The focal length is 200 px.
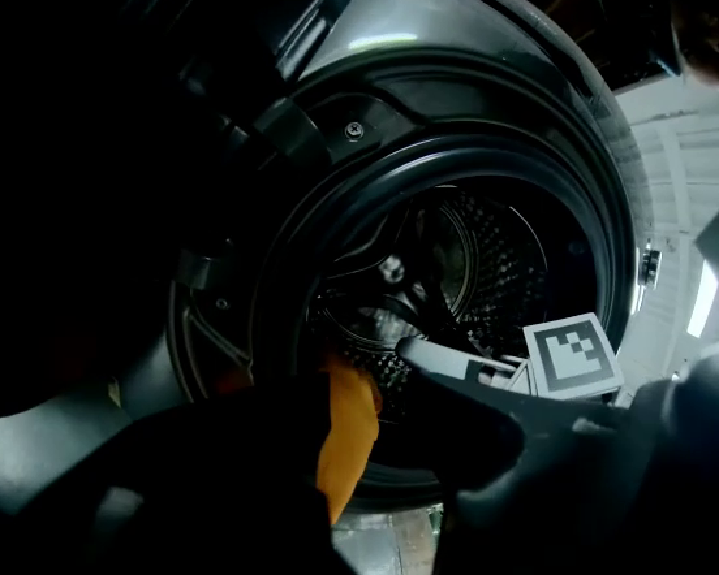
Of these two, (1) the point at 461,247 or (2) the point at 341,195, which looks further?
(1) the point at 461,247

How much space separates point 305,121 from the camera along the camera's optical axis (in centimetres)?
6.5

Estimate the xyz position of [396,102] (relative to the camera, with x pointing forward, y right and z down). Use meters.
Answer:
(0.088, 0.021, -0.111)

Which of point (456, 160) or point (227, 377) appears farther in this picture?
point (227, 377)

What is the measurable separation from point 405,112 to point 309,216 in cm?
8.7

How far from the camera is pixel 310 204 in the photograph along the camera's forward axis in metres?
0.108

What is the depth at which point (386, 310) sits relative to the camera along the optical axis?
61.2 centimetres

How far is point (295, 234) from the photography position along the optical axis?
0.369 ft

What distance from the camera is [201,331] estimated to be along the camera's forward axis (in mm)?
127

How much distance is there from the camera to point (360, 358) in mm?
614

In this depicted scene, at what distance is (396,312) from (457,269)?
9.48 inches

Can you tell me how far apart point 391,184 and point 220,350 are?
0.555ft

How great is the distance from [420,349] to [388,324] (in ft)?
1.538

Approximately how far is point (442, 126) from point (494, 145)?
0.124ft

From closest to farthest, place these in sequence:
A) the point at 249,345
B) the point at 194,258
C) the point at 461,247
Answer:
the point at 194,258, the point at 249,345, the point at 461,247

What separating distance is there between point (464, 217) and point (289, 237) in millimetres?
552

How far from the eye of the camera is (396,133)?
3.73 inches

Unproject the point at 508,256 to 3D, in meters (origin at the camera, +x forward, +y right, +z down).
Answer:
(0.401, 0.362, -0.072)

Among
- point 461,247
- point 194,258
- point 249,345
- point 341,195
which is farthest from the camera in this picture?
point 461,247

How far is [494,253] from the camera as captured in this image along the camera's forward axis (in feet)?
1.500

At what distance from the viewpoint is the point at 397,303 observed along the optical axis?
23.79 inches

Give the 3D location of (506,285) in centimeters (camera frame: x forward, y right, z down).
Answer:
(42.4, 36.9, -0.2)
